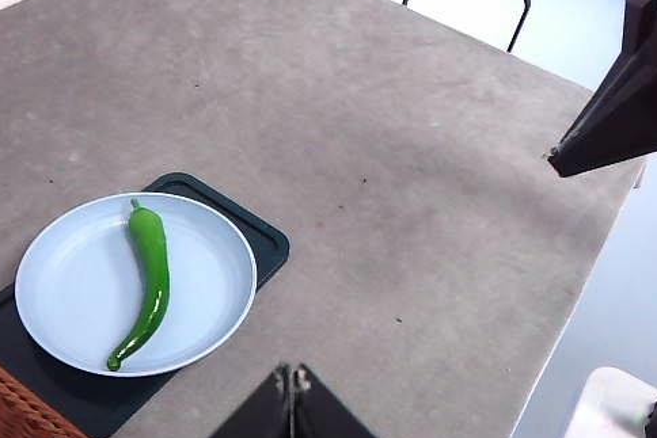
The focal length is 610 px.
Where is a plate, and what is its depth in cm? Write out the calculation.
Position in the image: (79, 290)
Endpoints: (15, 284), (255, 284)
Size in the image = 255 - 15 = 240 px
Real size ~ 20.3 cm
Distance from the camera = focal length * real size / size in the image = 610 * 20.3 / 240 = 51.6 cm
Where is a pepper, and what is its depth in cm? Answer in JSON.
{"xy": [144, 223], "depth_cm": 57.8}
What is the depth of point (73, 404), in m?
0.477
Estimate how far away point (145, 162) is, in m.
0.664
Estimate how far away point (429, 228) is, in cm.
65.2
